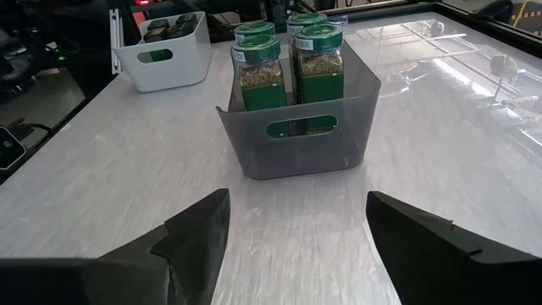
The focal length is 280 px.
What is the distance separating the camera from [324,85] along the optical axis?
10.69 inches

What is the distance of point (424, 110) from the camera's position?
1.066ft

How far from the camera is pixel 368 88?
0.24 meters

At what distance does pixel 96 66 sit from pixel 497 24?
2.981 ft

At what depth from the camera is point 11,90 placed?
61.3cm

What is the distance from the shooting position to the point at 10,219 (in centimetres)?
25.9

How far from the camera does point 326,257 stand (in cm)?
19.2

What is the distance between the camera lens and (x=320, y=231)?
0.21m

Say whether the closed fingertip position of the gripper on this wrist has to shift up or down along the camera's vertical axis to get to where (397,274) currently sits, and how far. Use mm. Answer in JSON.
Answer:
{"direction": "down", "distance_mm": 19}

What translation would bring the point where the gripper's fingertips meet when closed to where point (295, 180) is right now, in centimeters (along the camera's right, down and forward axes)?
(1.1, 0.6, 15.1)

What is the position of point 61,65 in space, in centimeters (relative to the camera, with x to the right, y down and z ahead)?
(-56.0, -23.5, 71.8)

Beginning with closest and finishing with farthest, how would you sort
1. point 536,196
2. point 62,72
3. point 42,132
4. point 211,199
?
point 211,199 → point 536,196 → point 42,132 → point 62,72

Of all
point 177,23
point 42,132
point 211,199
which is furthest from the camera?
point 177,23

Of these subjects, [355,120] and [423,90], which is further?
[423,90]

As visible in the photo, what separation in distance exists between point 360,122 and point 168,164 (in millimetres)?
203

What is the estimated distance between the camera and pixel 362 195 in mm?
233

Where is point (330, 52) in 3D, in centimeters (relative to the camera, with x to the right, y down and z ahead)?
(5.6, -9.7, 26.0)

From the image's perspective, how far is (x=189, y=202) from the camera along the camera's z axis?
0.25m

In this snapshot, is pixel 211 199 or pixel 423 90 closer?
pixel 211 199

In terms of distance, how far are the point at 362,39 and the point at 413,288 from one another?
58.2 cm

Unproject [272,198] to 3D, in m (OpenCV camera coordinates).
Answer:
(0.000, 0.039, 0.242)

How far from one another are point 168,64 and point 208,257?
0.45m

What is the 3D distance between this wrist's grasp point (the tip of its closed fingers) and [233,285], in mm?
109

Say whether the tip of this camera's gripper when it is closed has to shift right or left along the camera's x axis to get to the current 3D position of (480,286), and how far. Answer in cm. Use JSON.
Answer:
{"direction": "right", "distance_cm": 3.1}

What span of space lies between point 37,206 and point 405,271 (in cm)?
33.1

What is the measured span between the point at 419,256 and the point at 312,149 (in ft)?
0.59

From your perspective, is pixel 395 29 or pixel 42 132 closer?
pixel 42 132
